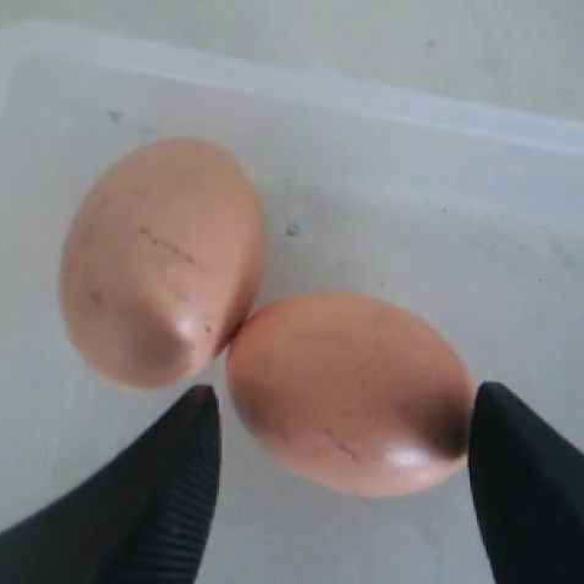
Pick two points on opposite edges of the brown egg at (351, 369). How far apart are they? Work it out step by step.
Actual size ≈ 4.0 cm
Edge pixels: (334, 489), (363, 295)
Apparent size = sqrt((363 - 334)^2 + (489 - 295)^2) = 196 px
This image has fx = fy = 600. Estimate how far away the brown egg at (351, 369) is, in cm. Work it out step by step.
Distance = focal length * actual size / apparent size = 600 * 4.0 / 196 = 12.2 cm
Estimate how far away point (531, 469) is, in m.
0.085
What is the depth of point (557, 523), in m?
0.073
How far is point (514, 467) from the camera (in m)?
0.089
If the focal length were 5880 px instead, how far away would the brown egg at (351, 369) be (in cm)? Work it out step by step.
Distance = focal length * actual size / apparent size = 5880 * 4.0 / 196 = 120.0 cm
